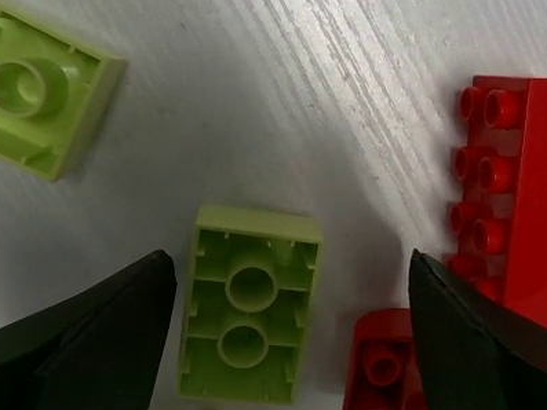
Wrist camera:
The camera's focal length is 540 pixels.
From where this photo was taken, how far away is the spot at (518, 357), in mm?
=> 75 millimetres.
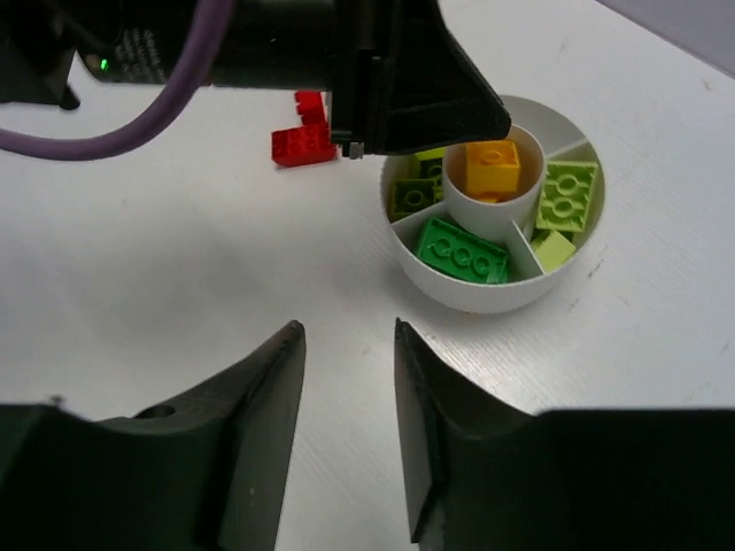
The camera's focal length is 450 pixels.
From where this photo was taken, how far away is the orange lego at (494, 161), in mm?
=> 284 millimetres.
